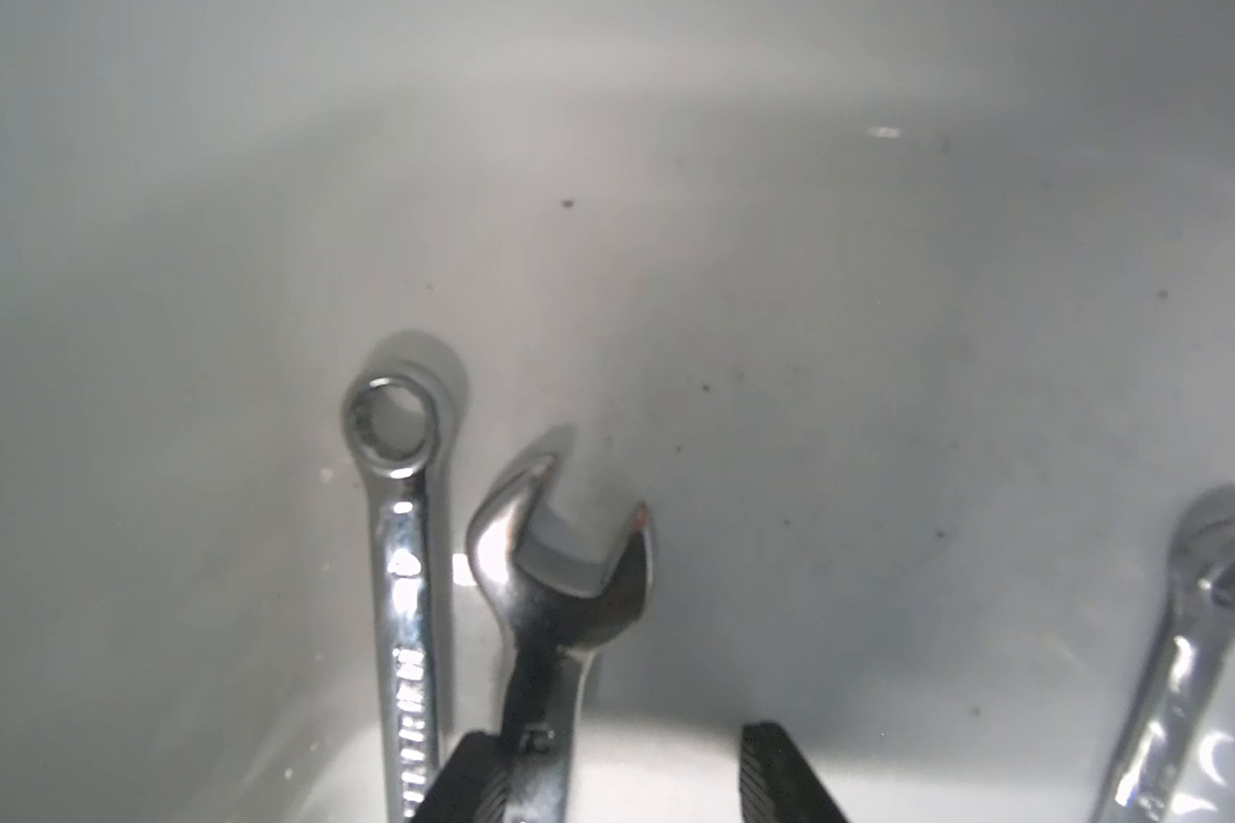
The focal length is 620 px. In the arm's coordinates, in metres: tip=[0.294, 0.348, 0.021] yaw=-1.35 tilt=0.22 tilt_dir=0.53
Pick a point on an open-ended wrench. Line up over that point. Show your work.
Open-ended wrench: pixel (557, 622)
Where the gripper would land: (612, 723)
Offset right in the picture ≈ -0.008 m
Offset up in the picture ≈ 0.020 m
Picture right, in the arm's axes = (cos(yaw), sin(yaw)) = (cos(-1.35), sin(-1.35)) = (0.219, -0.976)
Picture up, in the arm's axes = (-sin(yaw), cos(yaw)) = (0.976, 0.219)
Move = offset right · picture right + offset up · picture up = -0.008 · (0.219, -0.976) + 0.020 · (0.976, 0.219) = (0.018, 0.012) m
Target = tip + move = (0.294, 0.348) + (0.018, 0.012) = (0.312, 0.360) m
Length of the move = √(0.018² + 0.012²) = 0.022 m
Lined up before the move (within 0.02 m)? 0.022 ≥ 0.02, so no
